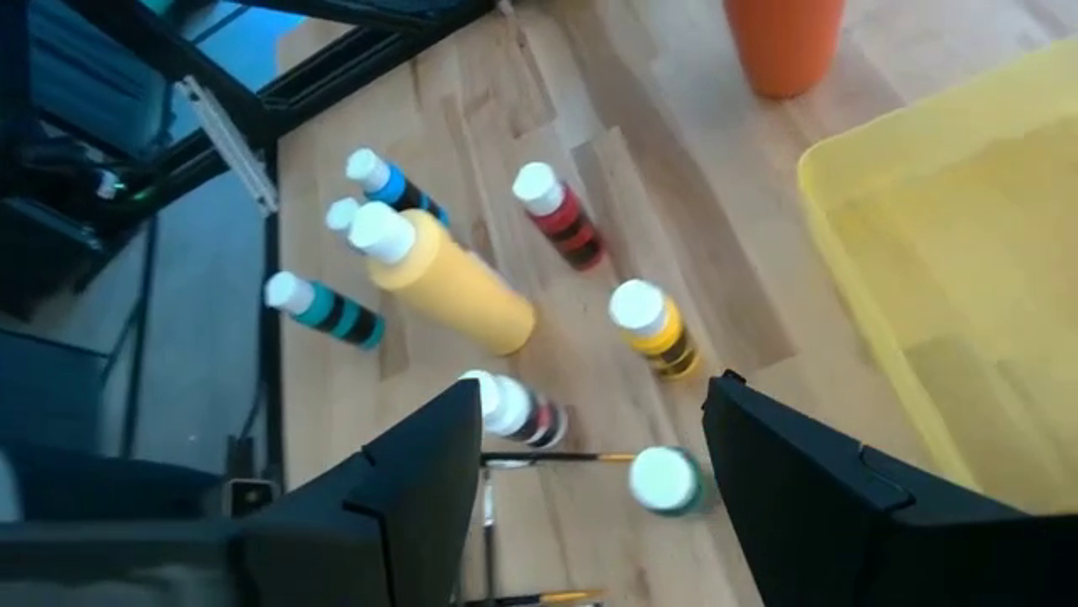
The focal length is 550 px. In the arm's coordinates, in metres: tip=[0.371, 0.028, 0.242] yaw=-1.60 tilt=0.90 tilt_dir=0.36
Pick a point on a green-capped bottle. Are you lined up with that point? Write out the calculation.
Green-capped bottle: at (664, 481)
Going straight down, the gripper lands at: (754, 508)
Error right in the image ≈ -0.025 m
Error up in the image ≈ 0.004 m
Image right, in the arm's axes = (cos(yaw), sin(yaw)) = (cos(-1.60), sin(-1.60)) = (-0.029, -1.000)
Image up, in the arm's axes = (-sin(yaw), cos(yaw)) = (1.000, -0.029)
Move = error right × image right + error up × image up = -0.025 × (-0.029, -1.000) + 0.004 × (1.000, -0.029) = (0.005, 0.025) m
Target = tip + move = (0.371, 0.028) + (0.005, 0.025) = (0.376, 0.053) m
Length of the move = √(0.005² + 0.025²) = 0.025 m
Lined up (within 0.02 m)? 0.025 ≥ 0.02, so no
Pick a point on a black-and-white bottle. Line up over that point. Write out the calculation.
Black-and-white bottle: at (511, 407)
Going straight down, the gripper lands at: (754, 508)
Error right in the image ≈ -0.114 m
Error up in the image ≈ 0.052 m
Image right, in the arm's axes = (cos(yaw), sin(yaw)) = (cos(-1.60), sin(-1.60)) = (-0.029, -1.000)
Image up, in the arm's axes = (-sin(yaw), cos(yaw)) = (1.000, -0.029)
Move = error right × image right + error up × image up = -0.114 × (-0.029, -1.000) + 0.052 × (1.000, -0.029) = (0.055, 0.112) m
Target = tip + move = (0.371, 0.028) + (0.055, 0.112) = (0.426, 0.140) m
Length of the move = √(0.055² + 0.112²) = 0.125 m
Lined up to begin with (within 0.02 m)? 0.125 ≥ 0.02, so no
